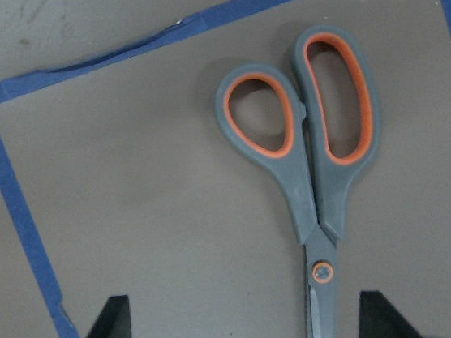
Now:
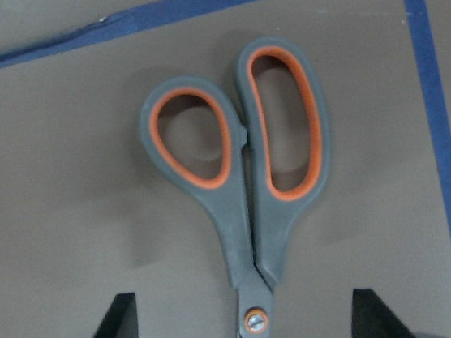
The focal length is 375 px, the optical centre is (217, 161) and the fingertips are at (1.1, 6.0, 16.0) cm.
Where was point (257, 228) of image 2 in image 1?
[319, 190]
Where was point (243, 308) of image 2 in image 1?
[310, 261]
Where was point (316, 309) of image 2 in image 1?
[374, 261]
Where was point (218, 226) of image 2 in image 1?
[285, 190]
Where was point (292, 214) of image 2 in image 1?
[349, 176]
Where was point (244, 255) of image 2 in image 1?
[309, 214]
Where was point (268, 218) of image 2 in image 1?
[328, 181]
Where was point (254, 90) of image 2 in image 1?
[310, 71]
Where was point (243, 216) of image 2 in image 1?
[306, 180]
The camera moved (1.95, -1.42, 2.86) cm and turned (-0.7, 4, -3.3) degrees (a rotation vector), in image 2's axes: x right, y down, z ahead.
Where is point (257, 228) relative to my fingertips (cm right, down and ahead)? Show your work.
Same point in image 1: (319, 190)
Lens distortion: small
Corrected for the turn = (319, 190) rotated by (0.7, -4, 3.3) degrees = (290, 190)
Parallax in y = 190 - 228 = -38 px
Pixels from centre = 190 - 161 = 29 px
Depth = (focal length × move down - pixels from centre × move ahead) / parallax = (375 × (-1.42) - 29 × 2.86) / (-38) = (-532.5 - 82.94) / (-38) = -615.44 / (-38) = 16.2 cm
Right of the camera = (x - centre x) × depth / focal length = (257 - 217) × 16.2 / 375 = 1.7 cm
Down from the camera = (y - centre y) × depth / focal length = (228 - 161) × 16.2 / 375 = 2.9 cm
From the fingertips = (right, down, depth) - fingertips = (1.7, 2.9, 16.2) - (1.1, 6.0, 16.0) = (0.6, -3.1, 0.2) cm
Would the fingertips close on that exact spot? no
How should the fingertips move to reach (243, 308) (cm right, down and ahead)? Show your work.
Same point in image 1: (310, 261)
Lens distortion: small
Corrected for the turn = (310, 261) rotated by (0.7, -4, 3.3) degrees = (277, 259)
Parallax in y = 259 - 308 = -49 px
Pixels from centre = 259 - 161 = 98 px
Depth = (focal length × move down - pixels from centre × move ahead) / parallax = (375 × (-1.42) - 98 × 2.86) / (-49) = (-532.5 - 280.28) / (-49) = -812.78 / (-49) = 16.6 cm
Right of the camera = (x - centre x) × depth / focal length = (243 - 217) × 16.6 / 375 = 1.2 cm
Down from the camera = (y - centre y) × depth / focal length = (308 - 161) × 16.6 / 375 = 6.5 cm
From the fingertips = (right, down, depth) - fingertips = (1.2, 6.5, 16.6) - (1.1, 6.0, 16.0) = (0.1, 0.5, 0.6) cm
Would the fingertips close on that exact spot? maybe
